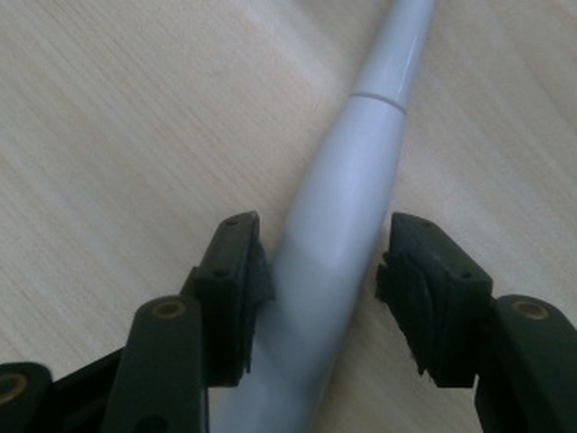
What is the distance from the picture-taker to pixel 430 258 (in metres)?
0.08

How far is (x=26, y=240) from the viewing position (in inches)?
4.71

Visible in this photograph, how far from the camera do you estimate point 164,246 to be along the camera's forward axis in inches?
4.74

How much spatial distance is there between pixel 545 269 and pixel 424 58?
0.08 meters

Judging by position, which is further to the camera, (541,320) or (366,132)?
(366,132)

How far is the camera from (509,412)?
6.2 cm

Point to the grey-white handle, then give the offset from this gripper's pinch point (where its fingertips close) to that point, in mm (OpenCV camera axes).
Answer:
[357,172], offset (9, -17, -15)

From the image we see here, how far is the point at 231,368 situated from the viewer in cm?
7.2

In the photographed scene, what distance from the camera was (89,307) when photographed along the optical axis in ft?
0.39

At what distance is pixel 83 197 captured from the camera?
0.12 metres

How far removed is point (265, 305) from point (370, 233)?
30mm

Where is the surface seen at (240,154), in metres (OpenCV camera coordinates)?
(-0.015, -0.019, 0.121)

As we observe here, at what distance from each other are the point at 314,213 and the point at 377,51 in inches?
2.33

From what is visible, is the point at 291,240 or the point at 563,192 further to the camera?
the point at 563,192

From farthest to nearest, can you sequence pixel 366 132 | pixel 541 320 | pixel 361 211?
pixel 366 132 → pixel 361 211 → pixel 541 320

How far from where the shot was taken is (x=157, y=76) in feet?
0.40

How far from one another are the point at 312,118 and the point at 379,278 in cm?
5.3

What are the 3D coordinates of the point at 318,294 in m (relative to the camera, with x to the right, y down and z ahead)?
(0.007, 0.018, 0.089)
